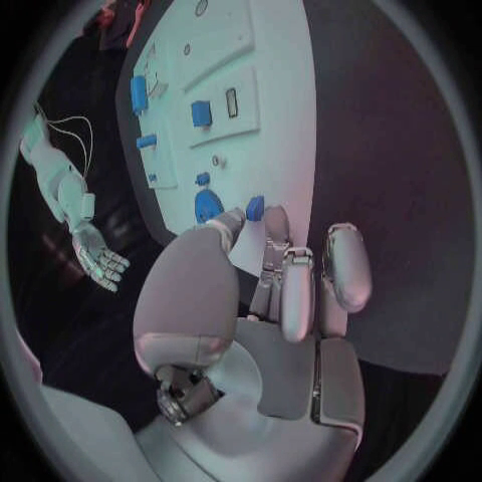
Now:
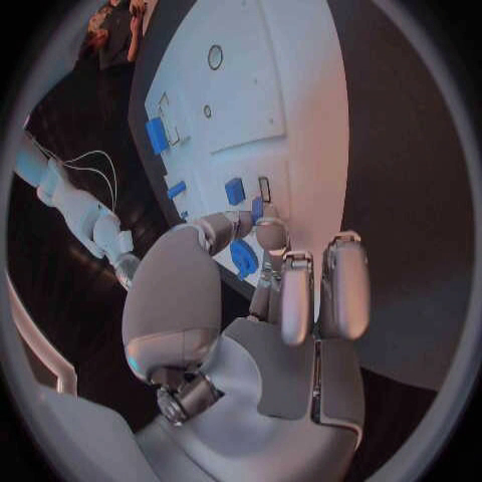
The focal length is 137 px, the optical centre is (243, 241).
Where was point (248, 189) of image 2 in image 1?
[215, 110]
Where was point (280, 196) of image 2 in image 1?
[248, 105]
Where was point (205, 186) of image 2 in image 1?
[175, 131]
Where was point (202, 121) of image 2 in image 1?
[181, 60]
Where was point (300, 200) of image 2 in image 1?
[268, 105]
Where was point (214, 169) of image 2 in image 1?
[185, 106]
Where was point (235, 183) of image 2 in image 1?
[202, 102]
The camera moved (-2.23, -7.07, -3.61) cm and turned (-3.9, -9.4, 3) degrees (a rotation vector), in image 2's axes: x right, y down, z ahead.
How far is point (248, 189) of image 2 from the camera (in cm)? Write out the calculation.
In image 1: (215, 110)
Lens distortion: too large to triangulate
Depth ≈ 14.9 cm
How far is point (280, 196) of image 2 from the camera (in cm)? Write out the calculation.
In image 1: (248, 105)
Lens distortion: too large to triangulate
Depth ≈ 12.7 cm
